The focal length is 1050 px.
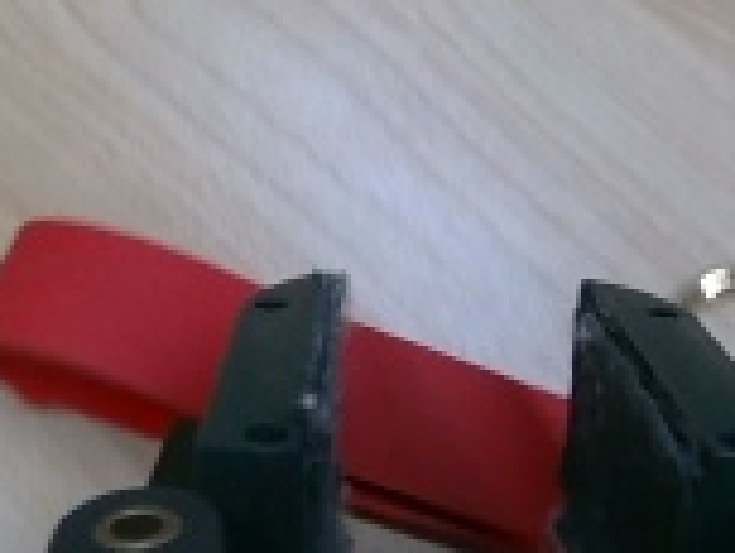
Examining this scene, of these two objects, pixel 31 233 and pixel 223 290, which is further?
pixel 31 233

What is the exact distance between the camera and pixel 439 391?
0.096 m

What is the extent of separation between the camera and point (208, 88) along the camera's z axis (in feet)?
0.442

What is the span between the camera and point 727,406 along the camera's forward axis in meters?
0.075

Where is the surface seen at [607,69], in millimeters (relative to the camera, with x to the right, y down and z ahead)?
(31, -27, 138)

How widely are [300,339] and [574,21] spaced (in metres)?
0.076

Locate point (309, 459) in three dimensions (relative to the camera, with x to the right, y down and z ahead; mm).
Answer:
(-4, 13, 73)

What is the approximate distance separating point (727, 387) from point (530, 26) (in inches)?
3.00

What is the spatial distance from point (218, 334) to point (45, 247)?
0.026m

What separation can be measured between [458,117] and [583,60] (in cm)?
1.9

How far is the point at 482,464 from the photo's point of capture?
9.3cm

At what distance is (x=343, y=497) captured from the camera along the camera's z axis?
9.6 centimetres

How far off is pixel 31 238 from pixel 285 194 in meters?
0.030

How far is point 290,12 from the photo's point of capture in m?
0.141

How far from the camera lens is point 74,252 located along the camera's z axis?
100 mm

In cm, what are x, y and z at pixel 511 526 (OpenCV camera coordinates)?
(1.4, 2.4, 9.8)

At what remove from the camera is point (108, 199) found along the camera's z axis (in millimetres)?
127

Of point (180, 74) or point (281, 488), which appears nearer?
point (281, 488)

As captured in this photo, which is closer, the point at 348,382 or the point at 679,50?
the point at 348,382

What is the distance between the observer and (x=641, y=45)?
0.140 m

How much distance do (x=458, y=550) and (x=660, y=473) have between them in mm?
32

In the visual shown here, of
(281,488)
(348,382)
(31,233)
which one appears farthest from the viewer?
(31,233)

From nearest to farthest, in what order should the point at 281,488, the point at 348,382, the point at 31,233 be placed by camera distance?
the point at 281,488 → the point at 348,382 → the point at 31,233
